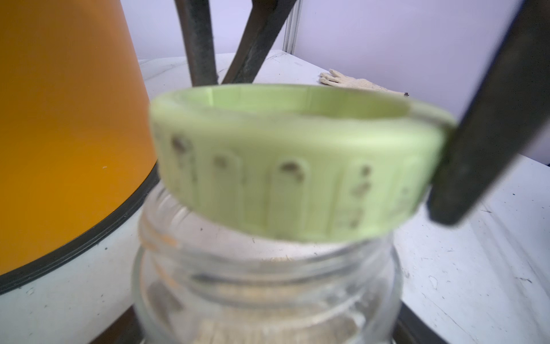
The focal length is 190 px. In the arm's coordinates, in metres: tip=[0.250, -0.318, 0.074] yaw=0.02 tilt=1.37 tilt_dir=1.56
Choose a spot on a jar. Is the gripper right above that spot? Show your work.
Jar: at (253, 296)
Where the gripper would land: (260, 318)
Offset right in the picture: about -0.009 m
Offset up in the picture: about -0.013 m, ignoring height (the point only appears above the landing spot because of the viewpoint)
Picture right, in the arm's axes = (cos(yaw), sin(yaw)) = (cos(0.02), sin(0.02)) = (1.000, 0.020)
Picture up, in the arm's axes = (-sin(yaw), cos(yaw)) = (-0.020, 1.000)
Move = offset right * picture right + offset up * picture up = -0.009 * (1.000, 0.020) + (-0.013) * (-0.020, 1.000) = (-0.009, -0.013) m
Goal = tip + move = (0.250, -0.318) + (-0.009, -0.013) = (0.241, -0.331) m
Distance to move = sqrt((-0.009)^2 + (-0.013)^2) = 0.016 m
Lined up (within 0.02 m)? 0.016 < 0.02, so yes
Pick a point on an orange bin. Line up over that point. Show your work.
Orange bin: at (77, 153)
Where the gripper would land: (260, 318)
Offset right in the picture: about -0.123 m
Offset up in the picture: about 0.056 m
Picture right, in the arm's axes = (cos(yaw), sin(yaw)) = (cos(0.02), sin(0.02)) = (1.000, 0.020)
Picture up, in the arm's axes = (-sin(yaw), cos(yaw)) = (-0.020, 1.000)
Move = offset right * picture right + offset up * picture up = -0.123 * (1.000, 0.020) + 0.056 * (-0.020, 1.000) = (-0.124, 0.054) m
Goal = tip + move = (0.250, -0.318) + (-0.124, 0.054) = (0.126, -0.264) m
Distance to move = sqrt((-0.124)^2 + 0.054^2) = 0.135 m
Lined up before the move (within 0.02 m)? 0.135 >= 0.02, so no
